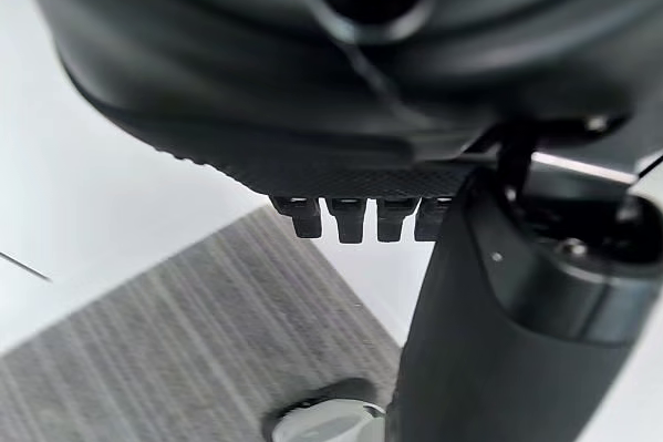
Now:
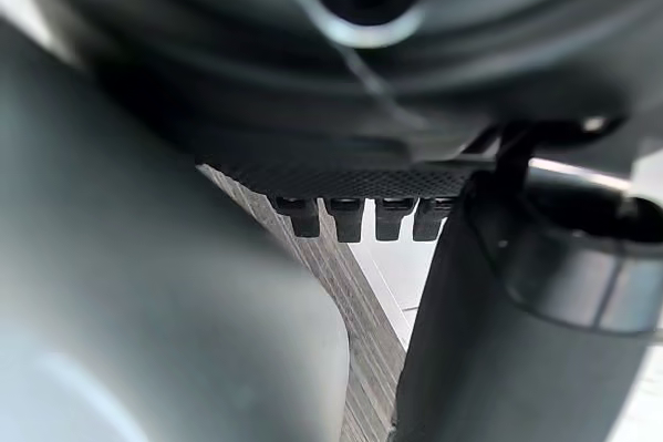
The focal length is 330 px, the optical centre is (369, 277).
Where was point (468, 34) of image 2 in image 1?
on the gripper
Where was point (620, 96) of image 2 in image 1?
on the gripper
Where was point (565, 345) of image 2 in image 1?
moved
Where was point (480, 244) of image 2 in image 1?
on the gripper
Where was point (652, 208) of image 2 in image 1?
on the gripper
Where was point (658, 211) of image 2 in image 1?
on the gripper
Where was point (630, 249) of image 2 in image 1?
on the gripper
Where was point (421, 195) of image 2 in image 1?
on the gripper
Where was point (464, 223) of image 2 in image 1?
on the gripper
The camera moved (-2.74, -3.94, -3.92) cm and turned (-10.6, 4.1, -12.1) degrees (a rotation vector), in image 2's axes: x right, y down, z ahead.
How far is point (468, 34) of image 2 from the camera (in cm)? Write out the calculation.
Match in image 1: it moves with the camera, so can't triangulate
Estimated depth: about 3.9 cm
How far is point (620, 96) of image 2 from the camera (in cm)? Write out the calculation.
Match in image 1: it moves with the camera, so can't triangulate
Estimated depth: about 4.6 cm
